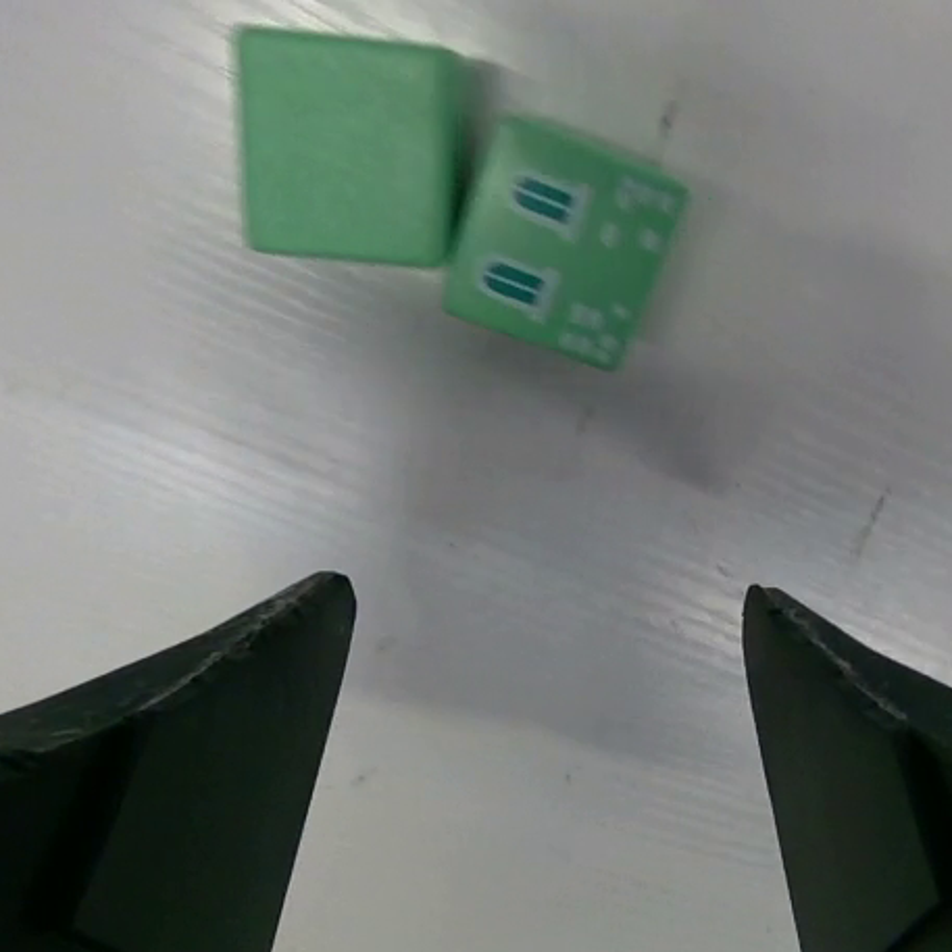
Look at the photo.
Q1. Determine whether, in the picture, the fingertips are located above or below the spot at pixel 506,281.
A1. The fingertips appear below the spot at pixel 506,281 in the picture.

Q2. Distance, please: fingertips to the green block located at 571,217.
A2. I'd put it at 67mm.

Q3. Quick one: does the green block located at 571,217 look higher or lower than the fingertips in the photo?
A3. In the photo, the green block located at 571,217 appears higher than the fingertips.

